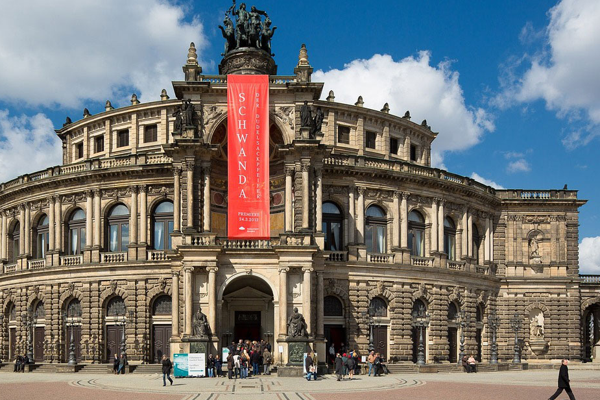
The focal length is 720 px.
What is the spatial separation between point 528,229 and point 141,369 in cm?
3791

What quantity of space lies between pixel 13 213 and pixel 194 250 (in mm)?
24646

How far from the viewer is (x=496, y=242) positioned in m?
67.6

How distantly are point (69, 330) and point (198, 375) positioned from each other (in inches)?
785

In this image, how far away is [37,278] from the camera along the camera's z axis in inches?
2355

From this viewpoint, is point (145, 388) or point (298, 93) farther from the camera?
point (298, 93)

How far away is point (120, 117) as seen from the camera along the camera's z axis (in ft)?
211

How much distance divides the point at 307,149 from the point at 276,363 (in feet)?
48.5

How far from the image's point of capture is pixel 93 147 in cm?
6621

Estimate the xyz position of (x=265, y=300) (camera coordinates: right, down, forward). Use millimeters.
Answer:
(-2560, 7430, 53488)

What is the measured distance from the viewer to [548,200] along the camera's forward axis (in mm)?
67712

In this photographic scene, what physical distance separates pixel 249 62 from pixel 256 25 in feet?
11.1

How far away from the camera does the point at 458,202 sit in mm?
62694

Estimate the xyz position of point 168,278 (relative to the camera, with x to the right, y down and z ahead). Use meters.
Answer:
(-10.08, 6.06, 55.10)

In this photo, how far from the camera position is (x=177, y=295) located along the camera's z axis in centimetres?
5057

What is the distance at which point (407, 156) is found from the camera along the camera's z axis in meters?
67.2

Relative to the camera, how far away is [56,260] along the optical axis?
58797 millimetres

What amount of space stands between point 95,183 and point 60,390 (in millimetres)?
27142

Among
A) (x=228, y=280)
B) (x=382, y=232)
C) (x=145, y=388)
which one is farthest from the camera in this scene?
(x=382, y=232)

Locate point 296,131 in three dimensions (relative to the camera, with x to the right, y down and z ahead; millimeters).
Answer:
(-289, -4865, 51324)

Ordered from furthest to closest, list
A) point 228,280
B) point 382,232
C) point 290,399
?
point 382,232
point 228,280
point 290,399

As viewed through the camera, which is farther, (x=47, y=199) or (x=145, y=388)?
(x=47, y=199)

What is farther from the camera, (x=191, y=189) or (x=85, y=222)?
(x=85, y=222)
